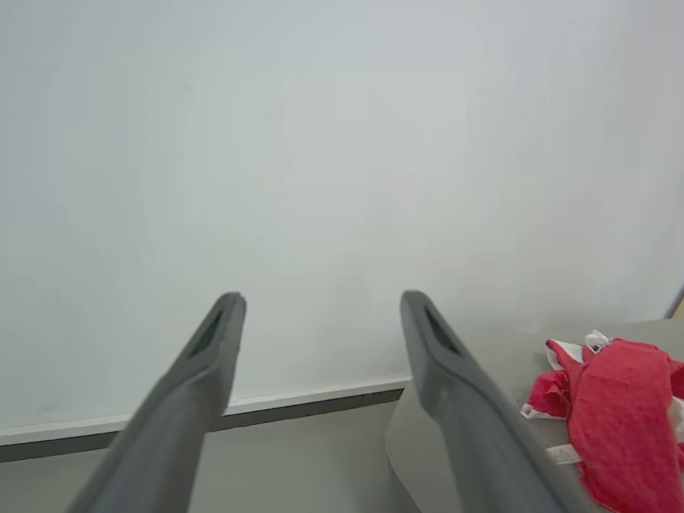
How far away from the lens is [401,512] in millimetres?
666

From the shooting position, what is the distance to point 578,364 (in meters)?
0.48

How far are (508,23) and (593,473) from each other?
0.64 m

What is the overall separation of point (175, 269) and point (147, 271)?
0.04 m

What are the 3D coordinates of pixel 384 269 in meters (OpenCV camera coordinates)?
(0.079, 0.025, 0.749)

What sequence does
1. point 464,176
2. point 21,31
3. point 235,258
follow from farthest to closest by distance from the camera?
1. point 464,176
2. point 235,258
3. point 21,31

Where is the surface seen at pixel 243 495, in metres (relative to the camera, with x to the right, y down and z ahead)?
(-0.159, 0.385, 0.620)

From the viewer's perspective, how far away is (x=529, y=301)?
41.05 inches

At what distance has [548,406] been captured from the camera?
467mm

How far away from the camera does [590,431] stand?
0.40m

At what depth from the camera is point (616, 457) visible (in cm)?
38.3

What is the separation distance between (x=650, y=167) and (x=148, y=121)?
3.874ft

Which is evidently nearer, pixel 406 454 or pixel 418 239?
pixel 406 454

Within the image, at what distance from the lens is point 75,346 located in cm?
52.3

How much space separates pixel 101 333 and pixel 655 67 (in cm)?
121.3

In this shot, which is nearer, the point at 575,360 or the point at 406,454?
the point at 575,360

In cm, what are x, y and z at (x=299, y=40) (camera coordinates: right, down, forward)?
(-5.7, -28.3, 49.7)

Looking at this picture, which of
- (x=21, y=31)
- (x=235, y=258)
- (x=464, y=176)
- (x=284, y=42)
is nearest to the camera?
(x=21, y=31)

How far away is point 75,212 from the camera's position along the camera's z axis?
45.2cm

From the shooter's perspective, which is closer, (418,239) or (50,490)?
(50,490)

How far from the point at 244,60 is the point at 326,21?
0.12 meters

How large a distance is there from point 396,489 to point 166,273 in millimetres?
508

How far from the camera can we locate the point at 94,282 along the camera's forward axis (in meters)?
0.50
